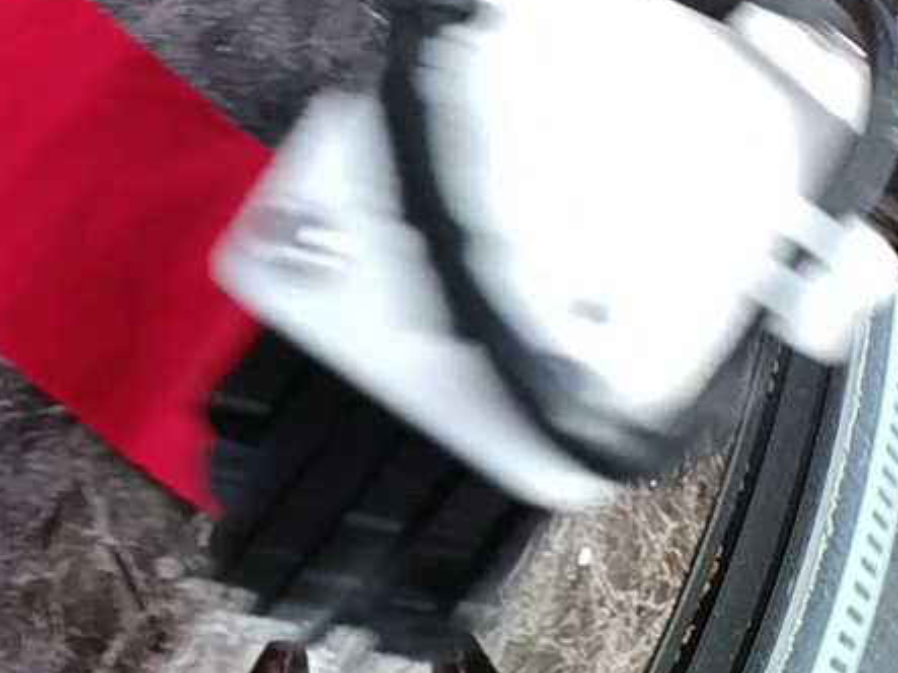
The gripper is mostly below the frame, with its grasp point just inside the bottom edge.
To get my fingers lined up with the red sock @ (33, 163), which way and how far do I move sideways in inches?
left by 3.0
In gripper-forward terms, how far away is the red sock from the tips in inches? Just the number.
3.4
